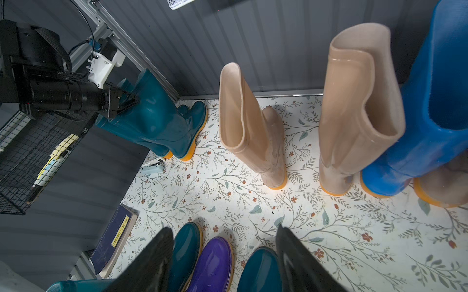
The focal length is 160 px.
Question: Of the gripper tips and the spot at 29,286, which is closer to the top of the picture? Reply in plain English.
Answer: The gripper tips are closer to the top edge than the spot at 29,286.

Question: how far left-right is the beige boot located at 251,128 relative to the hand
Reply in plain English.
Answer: The left/right displacement of the beige boot located at 251,128 relative to the tool tip is 32 millimeters to the right.

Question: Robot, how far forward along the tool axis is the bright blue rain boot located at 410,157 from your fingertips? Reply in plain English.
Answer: Ignoring sideways offset, the bright blue rain boot located at 410,157 is ahead of the fingertips along the tool axis by 100 millimeters.

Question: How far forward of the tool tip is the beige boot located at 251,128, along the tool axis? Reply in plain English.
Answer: Along the gripper's pointing direction, the beige boot located at 251,128 lies ahead of the fingertips by 152 millimeters.

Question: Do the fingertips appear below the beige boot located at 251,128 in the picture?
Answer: Yes.

